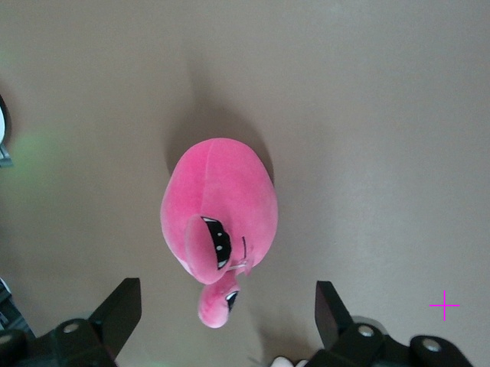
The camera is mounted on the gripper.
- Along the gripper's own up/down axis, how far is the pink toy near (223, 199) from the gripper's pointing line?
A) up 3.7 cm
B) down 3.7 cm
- A)
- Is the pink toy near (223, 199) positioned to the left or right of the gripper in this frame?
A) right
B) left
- B)
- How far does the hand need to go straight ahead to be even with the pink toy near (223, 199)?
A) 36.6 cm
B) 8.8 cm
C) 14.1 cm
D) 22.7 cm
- C)
